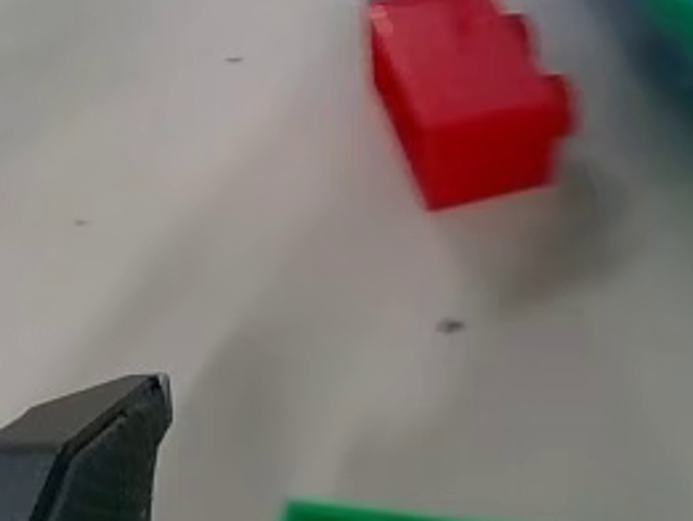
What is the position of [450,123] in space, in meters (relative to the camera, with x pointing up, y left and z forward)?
(0.019, -0.014, 0.144)

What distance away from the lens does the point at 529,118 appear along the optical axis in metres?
0.147

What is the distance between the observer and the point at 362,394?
13.6cm

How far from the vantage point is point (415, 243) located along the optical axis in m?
0.156

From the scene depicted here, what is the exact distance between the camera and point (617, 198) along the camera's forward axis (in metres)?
0.157

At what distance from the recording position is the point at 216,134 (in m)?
0.176

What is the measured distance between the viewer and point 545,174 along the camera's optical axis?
0.511 ft

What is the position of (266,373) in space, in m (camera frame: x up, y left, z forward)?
(-0.015, 0.011, 0.141)

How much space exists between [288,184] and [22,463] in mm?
96

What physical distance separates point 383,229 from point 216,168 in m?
0.031

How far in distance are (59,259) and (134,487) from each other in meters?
0.072

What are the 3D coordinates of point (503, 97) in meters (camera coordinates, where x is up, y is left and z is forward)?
(0.022, -0.022, 0.146)

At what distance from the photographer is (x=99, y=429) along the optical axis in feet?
0.284

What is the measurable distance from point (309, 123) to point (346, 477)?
0.229ft

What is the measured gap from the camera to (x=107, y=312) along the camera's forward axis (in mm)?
151

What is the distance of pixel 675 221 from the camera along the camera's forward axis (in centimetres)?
15.1
